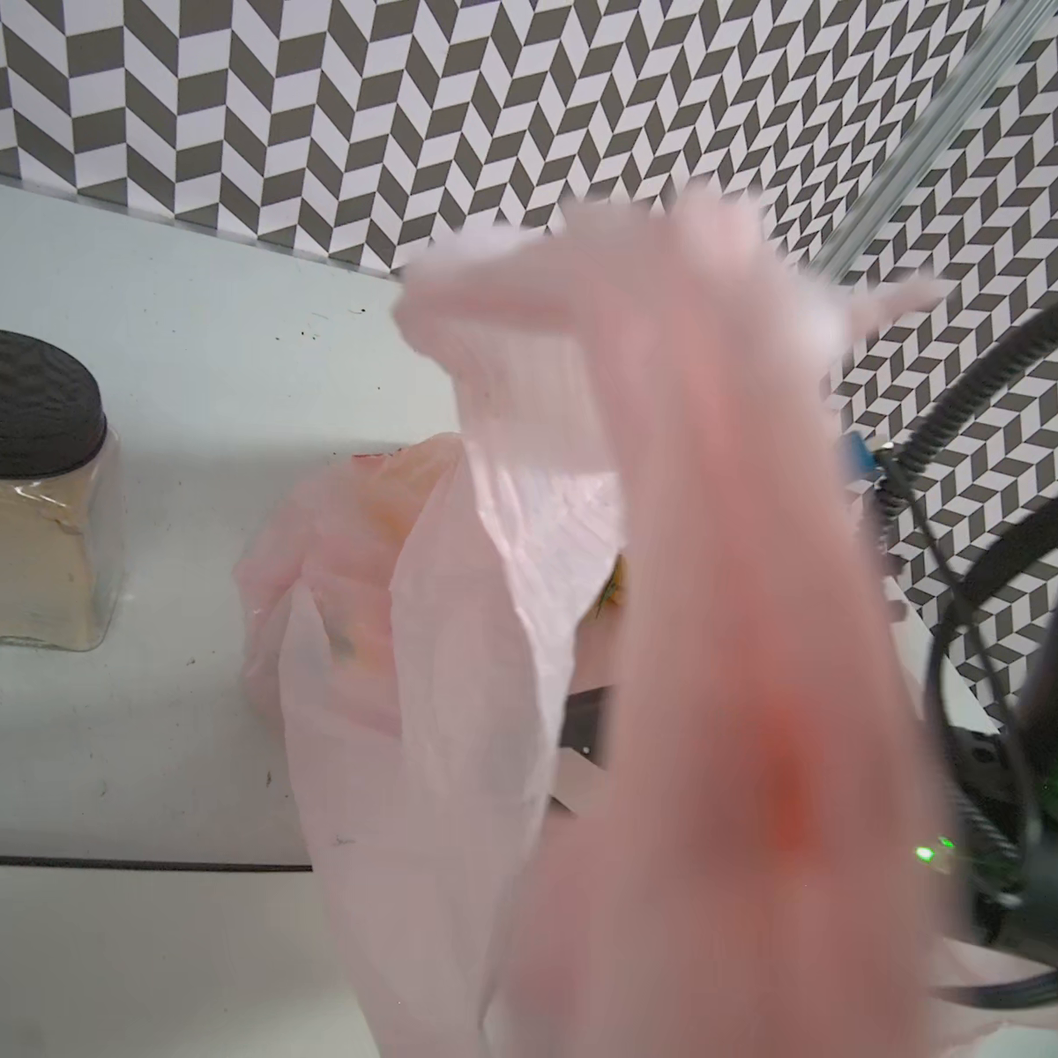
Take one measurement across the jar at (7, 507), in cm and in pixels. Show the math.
True size ≈ 10.8 cm
Opposite edges: (7, 331), (7, 642)
Apparent size = 642 - 331 = 311 px
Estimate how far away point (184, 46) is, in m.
0.34
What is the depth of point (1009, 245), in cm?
60.8
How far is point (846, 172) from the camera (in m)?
0.64
